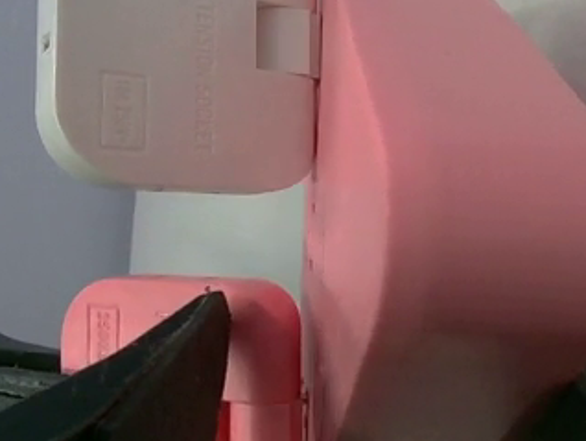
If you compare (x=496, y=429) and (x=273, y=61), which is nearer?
(x=496, y=429)

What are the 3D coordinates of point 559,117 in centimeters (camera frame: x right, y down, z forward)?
(3.4, -1.3, 9.0)

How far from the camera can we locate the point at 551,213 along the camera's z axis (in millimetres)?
81

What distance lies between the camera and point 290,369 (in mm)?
151

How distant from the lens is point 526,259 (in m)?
0.081

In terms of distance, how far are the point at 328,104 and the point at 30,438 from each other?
0.263 ft

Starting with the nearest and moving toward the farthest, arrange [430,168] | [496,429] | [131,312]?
1. [430,168]
2. [496,429]
3. [131,312]

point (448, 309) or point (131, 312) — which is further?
point (131, 312)

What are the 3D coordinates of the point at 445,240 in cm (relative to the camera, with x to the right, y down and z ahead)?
(1.7, 0.2, 8.1)

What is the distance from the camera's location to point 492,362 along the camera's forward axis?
0.090 metres

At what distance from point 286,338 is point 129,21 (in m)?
0.070

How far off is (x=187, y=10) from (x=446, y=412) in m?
0.092

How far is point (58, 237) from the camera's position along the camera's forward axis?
0.733 m

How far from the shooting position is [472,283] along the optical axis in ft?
0.267

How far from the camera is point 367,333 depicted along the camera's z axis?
89 millimetres

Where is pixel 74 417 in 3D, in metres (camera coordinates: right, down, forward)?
(-0.025, 0.023, 0.087)

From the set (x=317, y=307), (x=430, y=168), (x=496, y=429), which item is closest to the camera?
(x=430, y=168)

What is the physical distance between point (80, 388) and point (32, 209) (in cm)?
66.3

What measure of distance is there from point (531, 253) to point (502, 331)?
0.010 m

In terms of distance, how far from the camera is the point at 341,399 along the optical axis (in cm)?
10.6

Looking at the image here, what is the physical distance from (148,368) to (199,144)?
0.054 meters

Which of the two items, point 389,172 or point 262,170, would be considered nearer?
point 389,172

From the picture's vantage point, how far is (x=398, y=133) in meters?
0.085
